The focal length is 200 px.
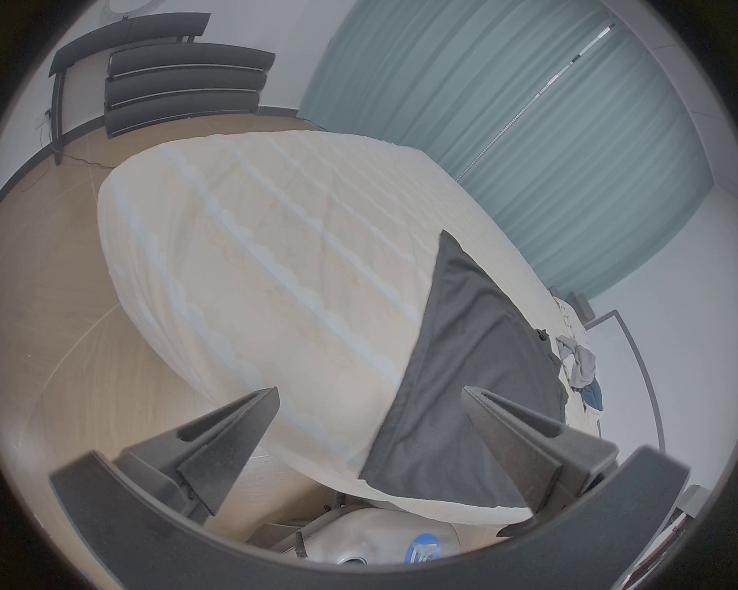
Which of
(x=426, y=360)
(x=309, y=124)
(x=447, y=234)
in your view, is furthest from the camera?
(x=309, y=124)

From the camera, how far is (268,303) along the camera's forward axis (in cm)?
14.6

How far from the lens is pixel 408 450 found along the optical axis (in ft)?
0.452

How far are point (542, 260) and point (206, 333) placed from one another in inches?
81.29

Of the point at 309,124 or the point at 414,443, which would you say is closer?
the point at 414,443

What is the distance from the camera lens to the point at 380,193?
0.355 metres

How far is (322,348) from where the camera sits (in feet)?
0.499

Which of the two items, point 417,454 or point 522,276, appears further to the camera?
point 522,276

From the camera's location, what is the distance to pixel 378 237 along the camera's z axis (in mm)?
269

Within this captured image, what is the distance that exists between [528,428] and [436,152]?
5.714ft

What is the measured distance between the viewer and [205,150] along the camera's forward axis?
17.3 centimetres

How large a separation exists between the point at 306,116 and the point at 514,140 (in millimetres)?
1897

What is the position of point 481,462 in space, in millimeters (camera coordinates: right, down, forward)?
(124, 184, 159)

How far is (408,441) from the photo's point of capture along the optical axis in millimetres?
143

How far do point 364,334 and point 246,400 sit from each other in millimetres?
118

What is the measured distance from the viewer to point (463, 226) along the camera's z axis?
558mm

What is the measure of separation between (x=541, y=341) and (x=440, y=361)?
493mm

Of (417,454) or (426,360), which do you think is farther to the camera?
(426,360)

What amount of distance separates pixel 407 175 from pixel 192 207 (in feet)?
1.835

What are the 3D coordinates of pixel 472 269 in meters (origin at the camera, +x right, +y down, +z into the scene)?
(0.217, -0.053, 0.384)

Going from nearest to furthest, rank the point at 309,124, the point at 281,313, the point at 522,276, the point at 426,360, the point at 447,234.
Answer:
the point at 281,313
the point at 426,360
the point at 447,234
the point at 522,276
the point at 309,124

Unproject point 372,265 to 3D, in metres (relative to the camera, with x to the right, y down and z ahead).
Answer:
(0.005, -0.035, 0.232)

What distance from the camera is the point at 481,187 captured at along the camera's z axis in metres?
1.287
